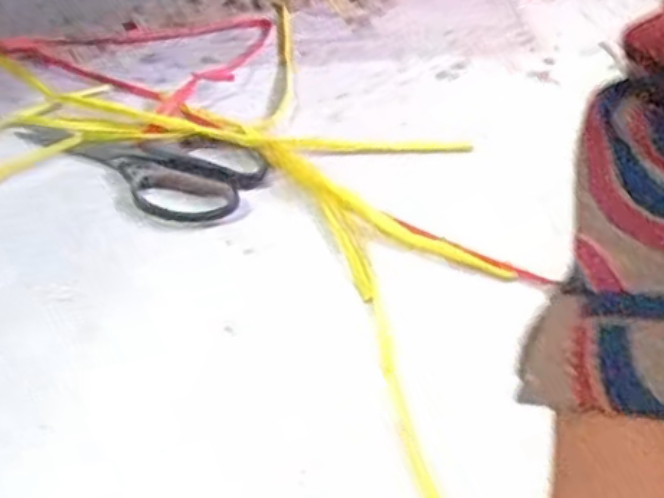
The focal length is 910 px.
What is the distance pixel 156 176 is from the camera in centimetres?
62.0

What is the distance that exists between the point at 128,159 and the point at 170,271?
4.31 inches

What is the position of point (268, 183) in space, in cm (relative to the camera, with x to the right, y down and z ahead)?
(-4.3, -4.5, 62.5)

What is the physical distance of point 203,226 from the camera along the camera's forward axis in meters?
0.586

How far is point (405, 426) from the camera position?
476mm

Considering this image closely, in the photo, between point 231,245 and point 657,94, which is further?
point 231,245

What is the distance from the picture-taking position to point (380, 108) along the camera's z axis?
71.2 centimetres

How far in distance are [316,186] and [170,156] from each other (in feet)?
0.337

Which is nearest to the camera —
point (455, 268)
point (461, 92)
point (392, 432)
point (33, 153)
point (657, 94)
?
point (657, 94)

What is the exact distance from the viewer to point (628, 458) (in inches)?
8.35

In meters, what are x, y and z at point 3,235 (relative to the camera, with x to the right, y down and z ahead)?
(-0.205, -0.009, 0.575)

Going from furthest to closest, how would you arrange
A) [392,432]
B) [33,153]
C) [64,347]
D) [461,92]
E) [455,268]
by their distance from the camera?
1. [461,92]
2. [33,153]
3. [455,268]
4. [64,347]
5. [392,432]

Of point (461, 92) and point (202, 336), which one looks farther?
point (461, 92)

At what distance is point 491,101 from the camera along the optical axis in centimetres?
72.7

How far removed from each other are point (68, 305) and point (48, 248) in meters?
0.049

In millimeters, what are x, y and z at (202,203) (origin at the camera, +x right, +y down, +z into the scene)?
(-85, -30, 596)

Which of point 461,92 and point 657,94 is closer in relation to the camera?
point 657,94

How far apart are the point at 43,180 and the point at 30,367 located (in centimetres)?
16.0

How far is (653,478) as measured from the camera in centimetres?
20.8

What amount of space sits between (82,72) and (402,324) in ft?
1.134

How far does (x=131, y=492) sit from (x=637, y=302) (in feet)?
1.009

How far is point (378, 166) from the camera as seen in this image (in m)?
0.658

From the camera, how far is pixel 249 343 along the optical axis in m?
0.520
